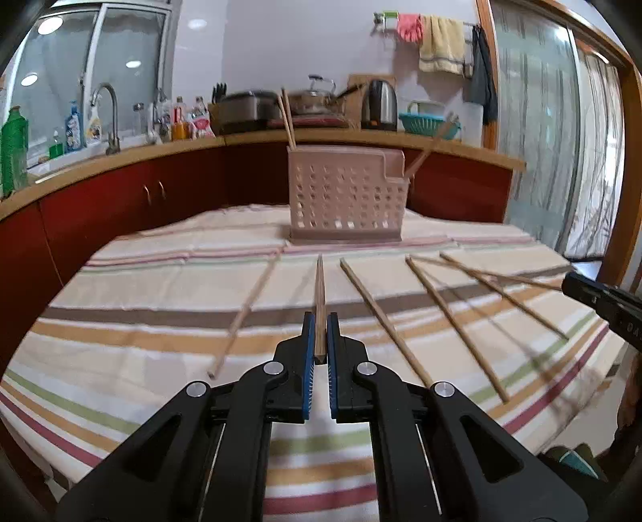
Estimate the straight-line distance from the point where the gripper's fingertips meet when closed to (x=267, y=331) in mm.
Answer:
104

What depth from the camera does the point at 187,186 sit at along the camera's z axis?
0.78 meters

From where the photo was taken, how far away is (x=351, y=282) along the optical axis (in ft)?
0.95

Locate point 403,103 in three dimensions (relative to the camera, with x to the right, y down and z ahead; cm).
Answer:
(37.2, -71.4, 92.9)

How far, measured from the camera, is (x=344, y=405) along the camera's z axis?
6.2cm

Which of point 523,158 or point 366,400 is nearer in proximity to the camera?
point 366,400

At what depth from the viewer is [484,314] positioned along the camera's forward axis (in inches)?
9.17

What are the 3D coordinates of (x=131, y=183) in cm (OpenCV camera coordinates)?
(-56.9, -22.7, 55.2)

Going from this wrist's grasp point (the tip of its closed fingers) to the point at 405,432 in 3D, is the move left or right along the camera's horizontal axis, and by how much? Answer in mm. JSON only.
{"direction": "right", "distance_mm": 21}

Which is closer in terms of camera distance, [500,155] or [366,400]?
[366,400]

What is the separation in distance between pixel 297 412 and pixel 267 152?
935 millimetres

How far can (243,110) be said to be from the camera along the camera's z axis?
94.0cm

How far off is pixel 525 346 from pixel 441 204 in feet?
2.04

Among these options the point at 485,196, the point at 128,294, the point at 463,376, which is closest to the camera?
the point at 463,376

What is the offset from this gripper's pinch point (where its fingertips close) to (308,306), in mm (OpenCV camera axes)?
(-13, 13, 120)

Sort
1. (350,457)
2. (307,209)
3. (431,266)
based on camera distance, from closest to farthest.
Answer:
(350,457) → (431,266) → (307,209)

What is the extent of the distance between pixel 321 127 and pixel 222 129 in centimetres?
51.7

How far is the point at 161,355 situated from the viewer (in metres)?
0.18

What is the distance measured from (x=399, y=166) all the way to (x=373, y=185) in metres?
0.08

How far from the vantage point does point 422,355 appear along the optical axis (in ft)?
0.63

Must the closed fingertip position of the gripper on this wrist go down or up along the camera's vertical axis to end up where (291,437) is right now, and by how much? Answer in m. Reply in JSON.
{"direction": "down", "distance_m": 0.080}

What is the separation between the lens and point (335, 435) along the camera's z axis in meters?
0.13

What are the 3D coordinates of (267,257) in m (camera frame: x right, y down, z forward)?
(-0.076, -0.002, 0.338)

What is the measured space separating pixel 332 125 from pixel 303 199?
737mm

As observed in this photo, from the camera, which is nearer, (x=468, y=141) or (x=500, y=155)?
(x=500, y=155)

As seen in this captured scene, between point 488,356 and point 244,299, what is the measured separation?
0.26 metres

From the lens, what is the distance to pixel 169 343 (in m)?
0.19
